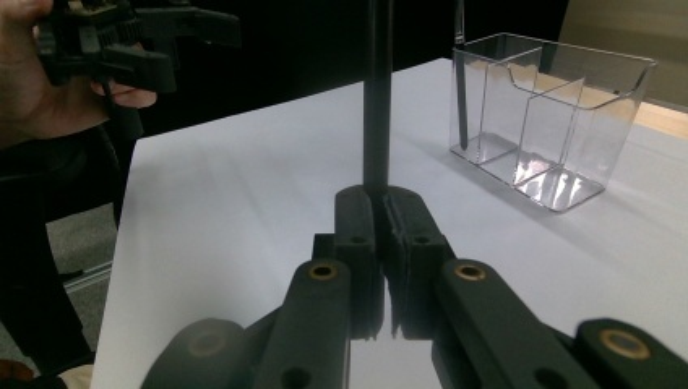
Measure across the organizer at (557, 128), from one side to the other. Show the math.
True size ≈ 12.1 cm
Edge pixels: (530, 196), (557, 44)
Apparent size = √((557 − 530)² + (196 − 44)²) = 154 px
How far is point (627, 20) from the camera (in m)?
1.204
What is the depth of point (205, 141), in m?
0.452
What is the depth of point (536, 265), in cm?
22.9
